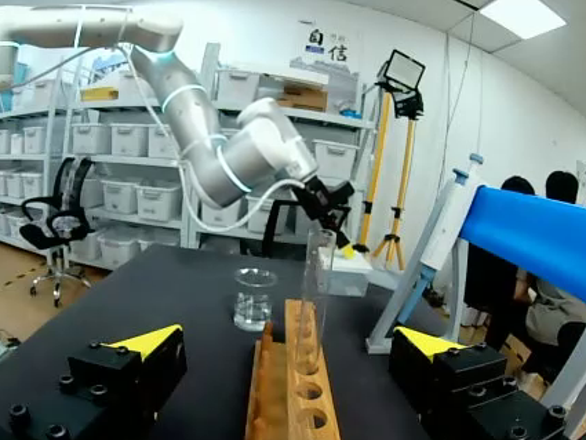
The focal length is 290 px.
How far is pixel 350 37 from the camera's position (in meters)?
2.189

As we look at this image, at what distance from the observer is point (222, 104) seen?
5.790ft

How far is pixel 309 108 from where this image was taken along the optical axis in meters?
1.877

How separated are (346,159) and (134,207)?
5.051 feet

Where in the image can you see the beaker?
(254,298)

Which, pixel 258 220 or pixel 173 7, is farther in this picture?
pixel 173 7

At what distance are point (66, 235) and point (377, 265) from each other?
5.840 ft

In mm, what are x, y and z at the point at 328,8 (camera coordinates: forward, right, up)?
(2122, 328, 1919)

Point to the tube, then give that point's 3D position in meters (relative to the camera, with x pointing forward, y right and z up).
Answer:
(319, 266), at (0.209, 0.019, -0.034)

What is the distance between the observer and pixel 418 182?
7.954 ft

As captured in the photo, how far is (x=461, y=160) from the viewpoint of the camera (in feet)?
7.894

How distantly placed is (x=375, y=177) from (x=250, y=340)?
63.33 inches

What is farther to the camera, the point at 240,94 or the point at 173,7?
the point at 173,7

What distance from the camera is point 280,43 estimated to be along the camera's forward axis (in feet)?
7.188

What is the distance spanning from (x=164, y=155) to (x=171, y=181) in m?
0.409

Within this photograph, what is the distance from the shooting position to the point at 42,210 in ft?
6.159

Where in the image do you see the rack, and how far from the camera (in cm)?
(291, 436), 15.2 cm

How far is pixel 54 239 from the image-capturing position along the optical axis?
1.340m

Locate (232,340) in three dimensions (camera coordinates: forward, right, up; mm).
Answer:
(390, -88, -173)

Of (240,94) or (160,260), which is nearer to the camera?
(160,260)
